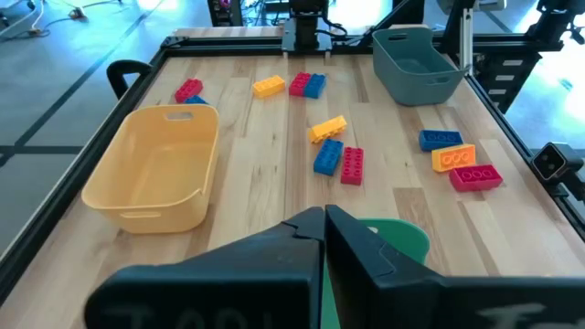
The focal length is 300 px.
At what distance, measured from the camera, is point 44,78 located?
89.51 inches

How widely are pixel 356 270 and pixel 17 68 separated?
334.0 cm

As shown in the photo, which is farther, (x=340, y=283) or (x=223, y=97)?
(x=223, y=97)

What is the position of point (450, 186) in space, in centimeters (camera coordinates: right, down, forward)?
(23.6, 3.0, 44.9)

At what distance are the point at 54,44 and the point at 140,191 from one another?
317.5 cm

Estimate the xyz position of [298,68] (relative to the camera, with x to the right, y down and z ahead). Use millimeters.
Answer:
(7, -233, 702)

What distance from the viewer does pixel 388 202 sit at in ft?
1.411

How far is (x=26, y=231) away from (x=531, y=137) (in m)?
2.232

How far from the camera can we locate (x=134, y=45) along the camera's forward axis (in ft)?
8.548

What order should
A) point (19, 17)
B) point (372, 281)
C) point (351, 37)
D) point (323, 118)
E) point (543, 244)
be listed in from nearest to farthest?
1. point (372, 281)
2. point (543, 244)
3. point (323, 118)
4. point (351, 37)
5. point (19, 17)

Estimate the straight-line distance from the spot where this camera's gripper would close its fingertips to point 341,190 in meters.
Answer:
0.342

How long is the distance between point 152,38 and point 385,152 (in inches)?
112.93

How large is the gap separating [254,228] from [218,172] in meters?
0.126

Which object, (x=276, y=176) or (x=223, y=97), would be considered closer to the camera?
(x=276, y=176)

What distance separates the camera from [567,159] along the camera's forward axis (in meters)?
0.411

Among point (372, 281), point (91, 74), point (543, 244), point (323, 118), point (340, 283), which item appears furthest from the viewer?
point (91, 74)

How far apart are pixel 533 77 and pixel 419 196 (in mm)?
2506

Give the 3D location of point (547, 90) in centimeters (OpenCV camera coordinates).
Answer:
(179.6, -55.0, 208.8)

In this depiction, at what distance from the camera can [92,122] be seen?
6.223ft

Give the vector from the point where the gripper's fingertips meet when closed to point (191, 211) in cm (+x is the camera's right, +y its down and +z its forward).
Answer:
(-14.0, 3.6, 25.8)

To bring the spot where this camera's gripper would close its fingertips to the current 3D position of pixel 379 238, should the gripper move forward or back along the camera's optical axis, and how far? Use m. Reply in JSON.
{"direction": "back", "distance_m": 0.033}

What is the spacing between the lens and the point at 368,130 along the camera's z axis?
543mm

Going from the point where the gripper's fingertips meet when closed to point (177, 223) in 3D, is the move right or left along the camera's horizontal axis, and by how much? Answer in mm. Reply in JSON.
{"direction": "left", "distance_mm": 160}

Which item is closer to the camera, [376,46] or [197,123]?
[197,123]

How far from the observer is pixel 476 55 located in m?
0.739

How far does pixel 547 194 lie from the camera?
0.437 m

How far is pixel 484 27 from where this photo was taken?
2693mm
